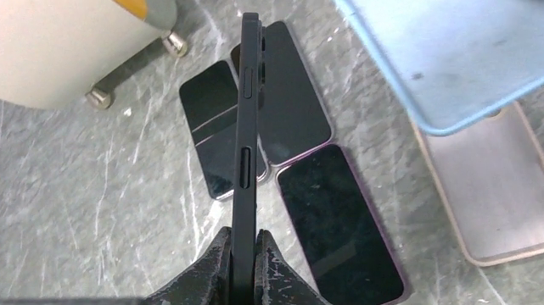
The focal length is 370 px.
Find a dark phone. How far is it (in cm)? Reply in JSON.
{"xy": [349, 257], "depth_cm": 31.4}
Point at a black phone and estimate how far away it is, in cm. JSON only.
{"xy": [209, 91], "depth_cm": 40.0}
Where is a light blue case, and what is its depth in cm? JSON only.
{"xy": [468, 45], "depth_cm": 17.7}
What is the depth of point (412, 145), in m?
0.32
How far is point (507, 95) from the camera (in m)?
0.17
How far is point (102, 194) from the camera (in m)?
0.45
